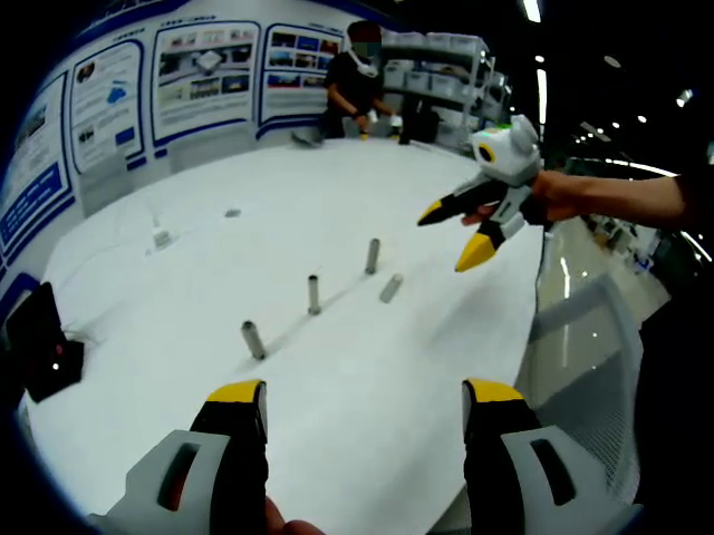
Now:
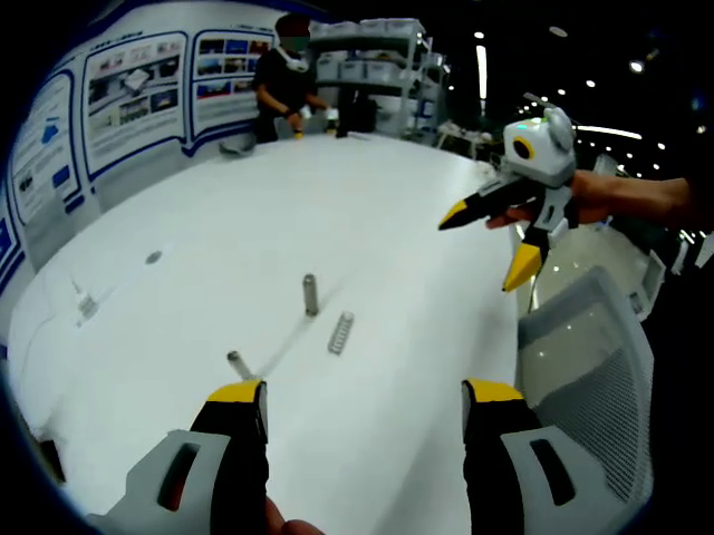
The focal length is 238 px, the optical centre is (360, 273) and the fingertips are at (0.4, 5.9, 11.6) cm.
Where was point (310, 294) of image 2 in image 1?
[374, 253]
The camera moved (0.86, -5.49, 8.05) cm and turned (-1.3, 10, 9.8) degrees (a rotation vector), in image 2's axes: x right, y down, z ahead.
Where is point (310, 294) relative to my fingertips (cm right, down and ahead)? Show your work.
Same point in image 1: (374, 253)
Lens distortion: small
With the camera's turn undone = (374, 253) rotated by (1.3, -10, -9.8) degrees = (328, 249)
Parallax in y = 249 - 294 = -45 px
Pixels from centre = 249 - 273 = -24 px
Depth = (focal length * move down - pixels from centre * move ahead) / parallax = (238 * (-5.49) - (-24) * 8.05) / (-45) = (-1306.62 - (-193.2)) / (-45) = -1113.42 / (-45) = 24.7 cm
Right of the camera = (x - centre x) * depth / focal length = (310 - 360) * 24.7 / 238 = -5.2 cm
Down from the camera = (y - centre y) * depth / focal length = (294 - 273) * 24.7 / 238 = 2.2 cm
From the fingertips = (right, down, depth) - fingertips = (-5.2, 2.2, 24.7) - (0.4, 5.9, 11.6) = (-5.6, -3.7, 13.1) cm
Between the fingers? no
